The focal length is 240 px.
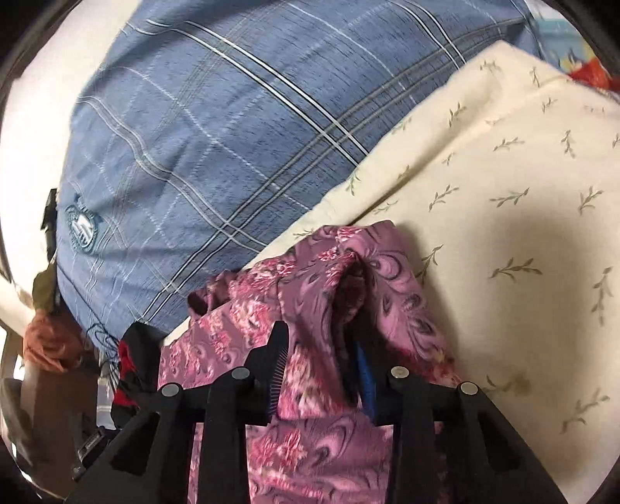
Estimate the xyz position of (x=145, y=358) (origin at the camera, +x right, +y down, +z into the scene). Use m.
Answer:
(-0.343, 0.191, 0.372)

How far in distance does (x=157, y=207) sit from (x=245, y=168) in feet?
0.44

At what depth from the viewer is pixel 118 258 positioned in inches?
11.74

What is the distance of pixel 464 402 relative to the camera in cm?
5.8

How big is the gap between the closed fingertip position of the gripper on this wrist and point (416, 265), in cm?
7.0

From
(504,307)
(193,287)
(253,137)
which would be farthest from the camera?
(193,287)

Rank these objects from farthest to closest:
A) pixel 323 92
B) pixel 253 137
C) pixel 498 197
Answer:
pixel 253 137 → pixel 323 92 → pixel 498 197

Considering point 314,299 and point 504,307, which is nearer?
point 504,307

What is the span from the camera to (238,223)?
9.69 inches

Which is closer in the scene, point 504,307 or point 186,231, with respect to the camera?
point 504,307

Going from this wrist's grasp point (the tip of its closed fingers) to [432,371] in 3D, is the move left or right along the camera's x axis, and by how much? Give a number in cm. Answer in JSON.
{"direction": "right", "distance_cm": 4.9}

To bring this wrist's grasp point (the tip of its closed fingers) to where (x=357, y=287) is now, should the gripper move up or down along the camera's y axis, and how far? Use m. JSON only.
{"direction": "up", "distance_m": 0.025}

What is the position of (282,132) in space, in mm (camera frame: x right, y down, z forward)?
(-28, -116, 185)

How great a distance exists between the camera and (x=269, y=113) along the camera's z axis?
0.18 meters

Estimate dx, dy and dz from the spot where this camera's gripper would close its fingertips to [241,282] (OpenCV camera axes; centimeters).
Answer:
(-7.3, -1.9, 9.8)

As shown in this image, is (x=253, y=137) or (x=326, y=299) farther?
(x=253, y=137)

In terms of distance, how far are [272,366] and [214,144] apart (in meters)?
0.21

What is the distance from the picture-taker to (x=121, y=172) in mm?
217

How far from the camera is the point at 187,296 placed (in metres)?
0.31

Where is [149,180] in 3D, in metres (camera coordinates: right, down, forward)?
(-0.195, -0.100, 0.221)

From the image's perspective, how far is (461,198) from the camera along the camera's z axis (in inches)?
5.00

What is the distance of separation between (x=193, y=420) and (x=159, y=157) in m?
0.26

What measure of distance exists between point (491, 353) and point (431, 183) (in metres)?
0.12

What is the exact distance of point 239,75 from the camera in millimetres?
158

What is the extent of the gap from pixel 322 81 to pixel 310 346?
0.20 m

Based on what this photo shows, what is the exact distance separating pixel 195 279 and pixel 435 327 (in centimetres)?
29.9

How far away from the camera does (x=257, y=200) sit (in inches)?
9.00
